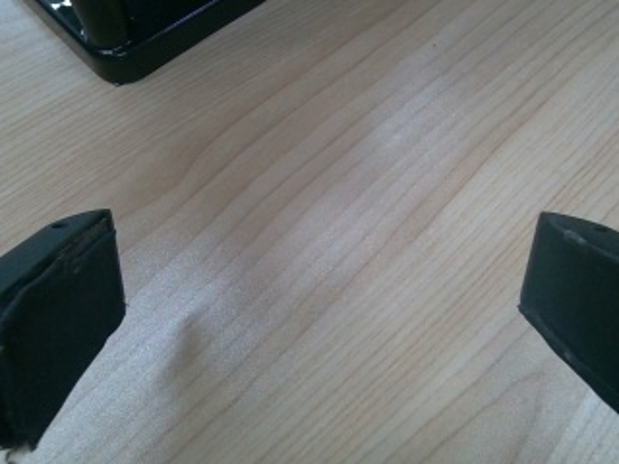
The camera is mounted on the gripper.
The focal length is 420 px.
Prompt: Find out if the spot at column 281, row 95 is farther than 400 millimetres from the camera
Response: Nope.

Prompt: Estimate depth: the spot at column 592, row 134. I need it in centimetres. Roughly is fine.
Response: Approx. 16 centimetres.

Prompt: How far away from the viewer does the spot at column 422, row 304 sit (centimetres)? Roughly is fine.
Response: Approx. 13 centimetres.

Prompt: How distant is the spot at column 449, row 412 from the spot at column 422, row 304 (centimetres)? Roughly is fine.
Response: Approx. 3 centimetres.

